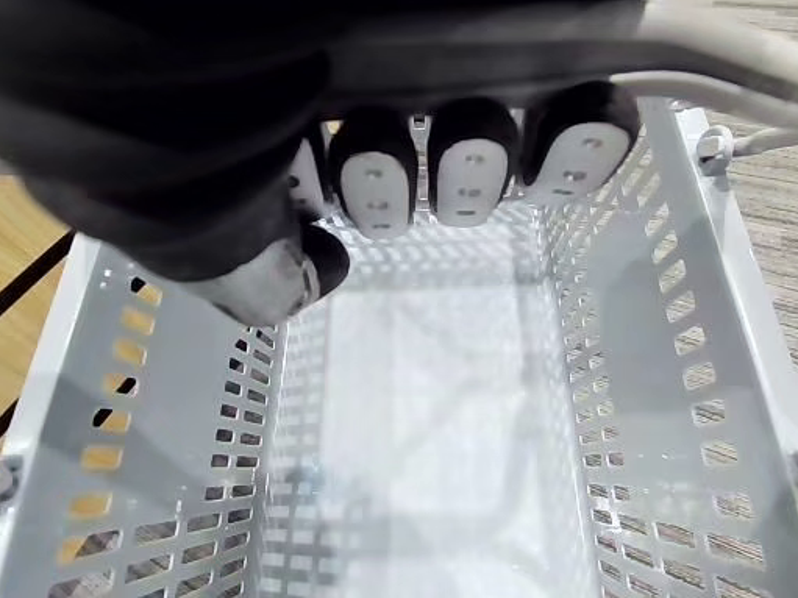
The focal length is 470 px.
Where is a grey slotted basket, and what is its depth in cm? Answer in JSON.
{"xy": [537, 402], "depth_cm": 31.8}
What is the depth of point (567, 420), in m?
0.31
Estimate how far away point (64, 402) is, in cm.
15.2
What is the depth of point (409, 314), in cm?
36.1
